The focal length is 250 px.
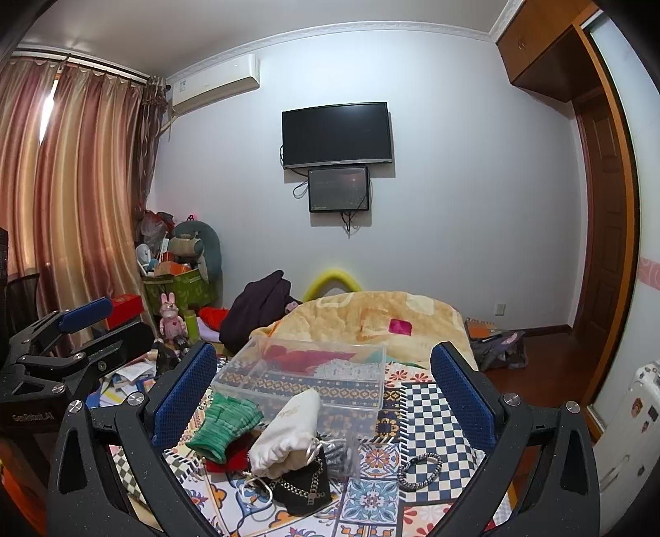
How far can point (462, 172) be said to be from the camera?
1.441 m

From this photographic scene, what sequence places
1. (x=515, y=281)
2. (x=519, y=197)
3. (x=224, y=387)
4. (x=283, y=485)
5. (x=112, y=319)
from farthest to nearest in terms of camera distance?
1. (x=515, y=281)
2. (x=519, y=197)
3. (x=112, y=319)
4. (x=224, y=387)
5. (x=283, y=485)

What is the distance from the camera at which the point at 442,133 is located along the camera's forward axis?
1.403m

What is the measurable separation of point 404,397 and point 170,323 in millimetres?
1148

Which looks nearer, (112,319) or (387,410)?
(387,410)

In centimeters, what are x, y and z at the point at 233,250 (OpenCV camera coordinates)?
(-70.2, -18.5, 191.0)

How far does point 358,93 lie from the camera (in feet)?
4.757

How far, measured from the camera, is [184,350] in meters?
0.968

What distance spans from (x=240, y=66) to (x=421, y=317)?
6.863 feet

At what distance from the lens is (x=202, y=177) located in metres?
1.823

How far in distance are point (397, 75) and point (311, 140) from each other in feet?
2.714

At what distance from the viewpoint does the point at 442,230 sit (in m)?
1.566

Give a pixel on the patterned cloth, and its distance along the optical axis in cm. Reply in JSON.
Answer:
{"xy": [433, 409], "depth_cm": 34.4}

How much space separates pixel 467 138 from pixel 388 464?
73.25 inches

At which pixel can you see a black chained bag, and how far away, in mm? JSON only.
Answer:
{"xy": [303, 485], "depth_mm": 206}

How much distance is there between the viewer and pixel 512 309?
5.155ft

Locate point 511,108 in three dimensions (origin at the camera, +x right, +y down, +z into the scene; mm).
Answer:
(1420, -1249, 1204)

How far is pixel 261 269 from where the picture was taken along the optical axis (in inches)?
74.72

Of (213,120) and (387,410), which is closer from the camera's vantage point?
(387,410)
